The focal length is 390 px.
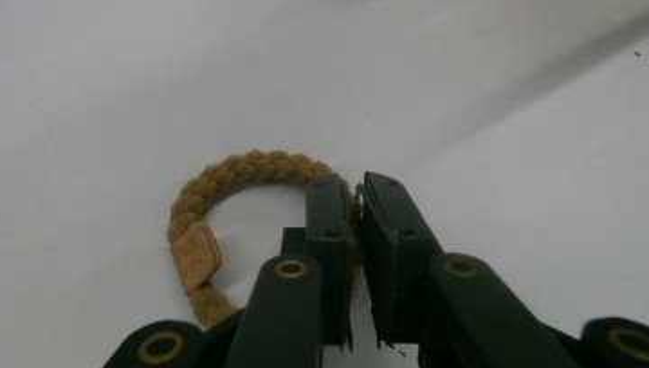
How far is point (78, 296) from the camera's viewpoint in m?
0.106

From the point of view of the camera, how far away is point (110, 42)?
141 millimetres

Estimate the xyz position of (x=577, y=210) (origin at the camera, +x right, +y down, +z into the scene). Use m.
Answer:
(0.080, 0.008, 0.125)

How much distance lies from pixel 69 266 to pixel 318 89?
0.314 feet

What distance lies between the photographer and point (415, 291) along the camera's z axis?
7.4 cm

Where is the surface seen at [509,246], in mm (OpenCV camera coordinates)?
(55, 19, 119)

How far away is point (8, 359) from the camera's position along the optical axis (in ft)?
0.322

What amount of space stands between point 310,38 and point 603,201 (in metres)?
0.113

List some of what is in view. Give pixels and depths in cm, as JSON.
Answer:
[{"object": "small tan tag", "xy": [195, 257], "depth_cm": 9.3}]

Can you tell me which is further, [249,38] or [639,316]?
[249,38]

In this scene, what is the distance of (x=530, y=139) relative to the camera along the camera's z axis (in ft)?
0.441

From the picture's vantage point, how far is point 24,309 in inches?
4.07

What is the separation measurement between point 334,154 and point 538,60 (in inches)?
3.44

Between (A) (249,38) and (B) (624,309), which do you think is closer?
(B) (624,309)

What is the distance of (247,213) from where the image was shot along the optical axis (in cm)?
11.5

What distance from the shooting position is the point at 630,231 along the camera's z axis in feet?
0.405

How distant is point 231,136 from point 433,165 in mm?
67
